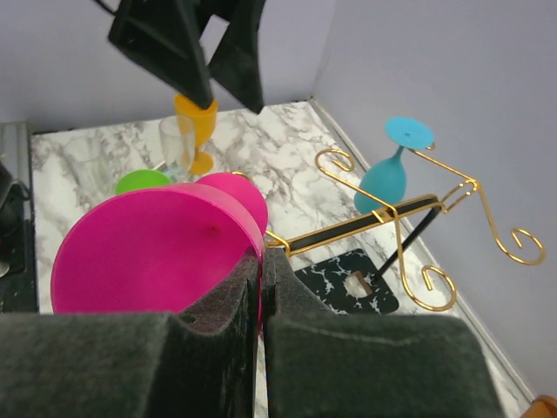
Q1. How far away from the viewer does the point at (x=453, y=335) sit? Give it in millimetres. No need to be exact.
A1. 33 millimeters

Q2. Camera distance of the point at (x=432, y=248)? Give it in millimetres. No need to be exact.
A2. 759 millimeters

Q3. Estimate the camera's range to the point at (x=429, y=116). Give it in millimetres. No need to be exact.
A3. 688 millimeters

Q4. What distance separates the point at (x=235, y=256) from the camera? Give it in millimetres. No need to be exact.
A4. 171 millimeters

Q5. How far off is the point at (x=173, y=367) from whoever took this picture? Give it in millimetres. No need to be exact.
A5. 33 millimeters

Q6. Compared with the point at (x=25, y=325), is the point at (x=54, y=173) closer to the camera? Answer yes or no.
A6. no

